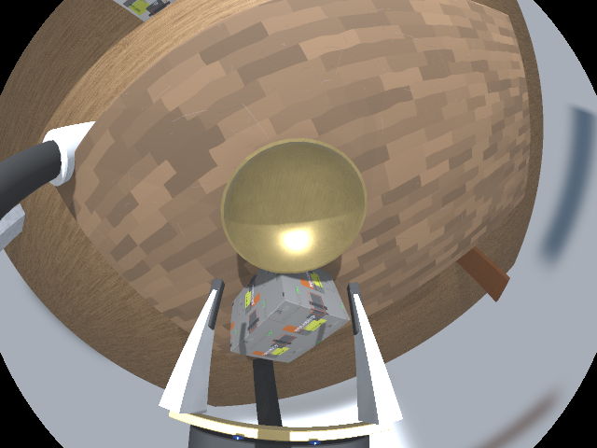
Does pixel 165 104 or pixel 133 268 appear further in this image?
pixel 133 268

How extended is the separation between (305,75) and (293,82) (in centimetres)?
1.7

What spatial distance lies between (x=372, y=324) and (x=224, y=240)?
2.486 metres

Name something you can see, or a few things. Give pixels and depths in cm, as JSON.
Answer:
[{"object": "bowl", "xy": [294, 205], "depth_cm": 25.6}, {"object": "box", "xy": [284, 315], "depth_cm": 21.4}]

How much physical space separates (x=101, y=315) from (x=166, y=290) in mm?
2624

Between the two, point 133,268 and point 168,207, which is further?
point 133,268

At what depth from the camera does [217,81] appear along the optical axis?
0.171 m

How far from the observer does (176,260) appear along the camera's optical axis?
0.268 meters

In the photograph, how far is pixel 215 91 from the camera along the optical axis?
0.576 feet

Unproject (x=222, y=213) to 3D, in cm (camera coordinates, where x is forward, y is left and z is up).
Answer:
(18.2, 7.2, 1.0)

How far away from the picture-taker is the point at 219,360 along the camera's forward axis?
6.823 feet

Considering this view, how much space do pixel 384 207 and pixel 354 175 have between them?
11.9 cm

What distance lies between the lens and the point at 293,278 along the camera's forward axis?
9.69 inches

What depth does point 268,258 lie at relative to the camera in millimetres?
237

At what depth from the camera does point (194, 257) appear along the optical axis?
27.1cm

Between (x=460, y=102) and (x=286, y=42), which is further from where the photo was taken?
(x=460, y=102)

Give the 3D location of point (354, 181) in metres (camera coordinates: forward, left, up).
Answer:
(0.206, -0.060, 0.045)

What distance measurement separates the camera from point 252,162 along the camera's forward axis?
0.193m
